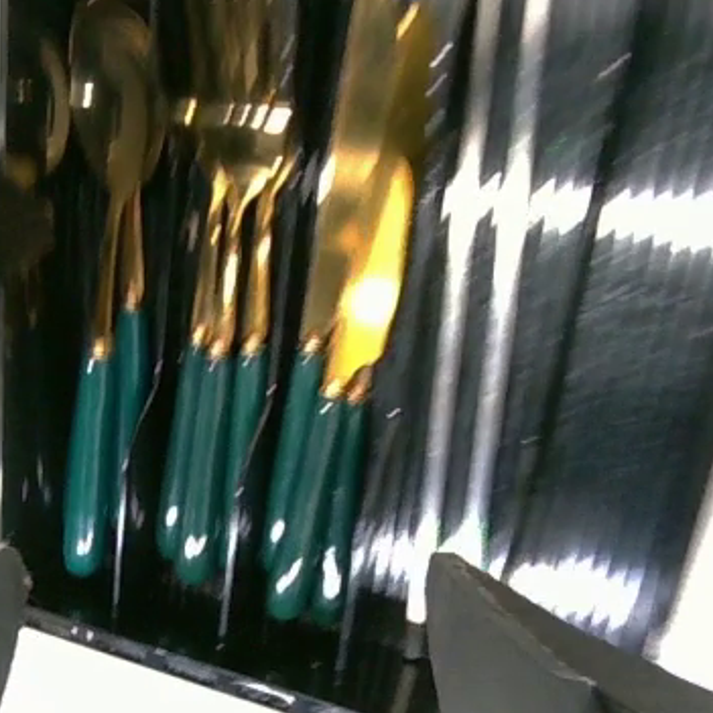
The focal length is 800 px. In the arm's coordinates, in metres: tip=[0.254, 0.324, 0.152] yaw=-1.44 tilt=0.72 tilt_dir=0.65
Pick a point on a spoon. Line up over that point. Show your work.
Spoon: pixel (108, 37)
Spot straight below the gripper: (395, 431)
Offset right in the picture ≈ -0.096 m
Offset up in the picture ≈ 0.125 m
Picture right, in the arm's axes = (cos(yaw), sin(yaw)) = (cos(-1.44), sin(-1.44)) = (0.130, -0.991)
Picture up, in the arm's axes = (-sin(yaw), cos(yaw)) = (0.991, 0.130)
Move = offset right * picture right + offset up * picture up = -0.096 * (0.130, -0.991) + 0.125 * (0.991, 0.130) = (0.111, 0.111) m
Goal = tip + move = (0.254, 0.324) + (0.111, 0.111) = (0.365, 0.435) m
Distance to move = sqrt(0.111^2 + 0.111^2) = 0.157 m
Lined up before moving (within 0.02 m)? 0.157 >= 0.02, so no
